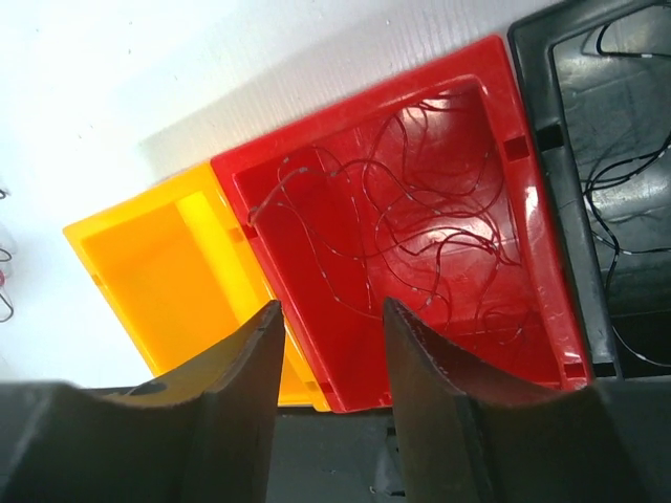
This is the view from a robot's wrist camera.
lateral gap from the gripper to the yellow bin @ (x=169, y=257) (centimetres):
11 left
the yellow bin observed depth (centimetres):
28
